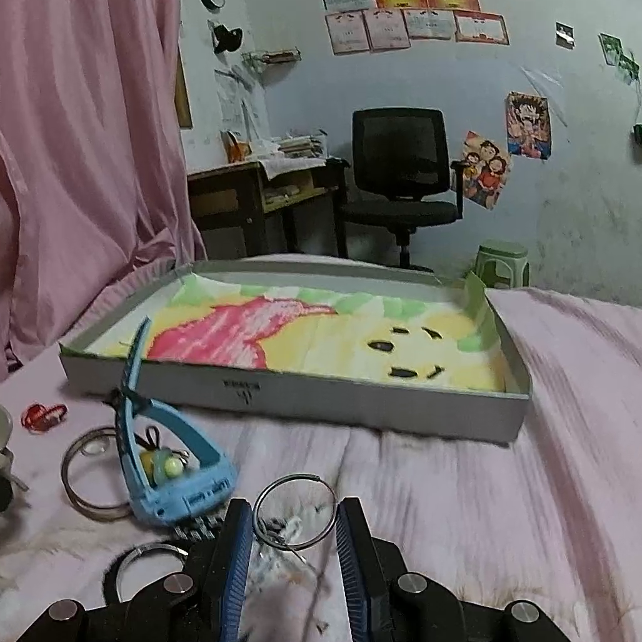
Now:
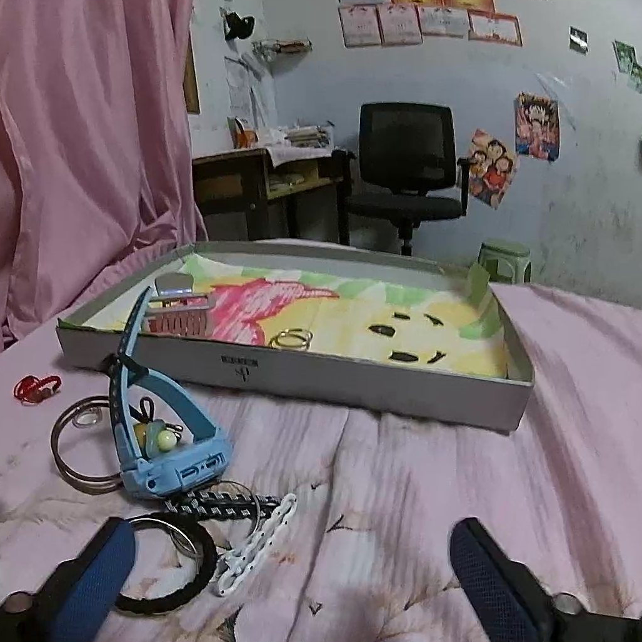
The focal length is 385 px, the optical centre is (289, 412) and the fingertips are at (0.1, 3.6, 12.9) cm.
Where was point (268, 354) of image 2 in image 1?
[269, 377]
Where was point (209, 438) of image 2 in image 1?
[214, 464]
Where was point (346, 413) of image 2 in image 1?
[348, 433]
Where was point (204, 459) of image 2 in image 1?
[209, 485]
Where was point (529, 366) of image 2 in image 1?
[527, 376]
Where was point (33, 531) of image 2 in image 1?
[47, 561]
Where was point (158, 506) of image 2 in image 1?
[168, 533]
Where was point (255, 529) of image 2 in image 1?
[262, 551]
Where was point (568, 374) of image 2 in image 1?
[567, 381]
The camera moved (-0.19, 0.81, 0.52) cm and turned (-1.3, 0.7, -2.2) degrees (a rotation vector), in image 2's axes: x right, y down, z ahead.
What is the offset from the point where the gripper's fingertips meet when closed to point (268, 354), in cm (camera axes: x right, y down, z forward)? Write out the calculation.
Same point in image 1: (269, 377)
Lens distortion: too large to triangulate
Estimated depth: about 22.1 cm
Right of the camera = (x - centre x) * depth / focal length = (268 - 289) * 22.1 / 385 = -1.2 cm
Down from the camera = (y - centre y) * depth / focal length = (354 - 412) * 22.1 / 385 = -3.3 cm
Offset = (right, down, depth) - fingertips = (-1.2, -3.3, 22.1) - (0.1, 3.6, 12.9) = (-1.3, -6.9, 9.2) cm
Would closing now pinch that exact spot? no
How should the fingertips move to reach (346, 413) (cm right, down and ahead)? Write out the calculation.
Same point in image 1: (348, 433)
Lens distortion: small
Without the rotation = (348, 433) rotated by (1.3, -0.7, 2.2) degrees = (342, 426)
Shift in y = 426 - 413 = 13 px
Pixels from centre = 426 - 412 = 14 px
Depth = (focal length * move down - pixels from centre * move ahead) / shift = (385 * 0.81 - 14 * 0.52) / 13 = (311.85 - 7.28) / 13 = 304.57 / 13 = 23.4 cm
Right of the camera = (x - centre x) * depth / focal length = (346 - 289) * 23.4 / 385 = 3.5 cm
Down from the camera = (y - centre y) * depth / focal length = (413 - 412) * 23.4 / 385 = 0.1 cm
Offset = (right, down, depth) - fingertips = (3.5, 0.1, 23.4) - (0.1, 3.6, 12.9) = (3.4, -3.5, 10.5) cm
Would closing now pinch that exact spot? no
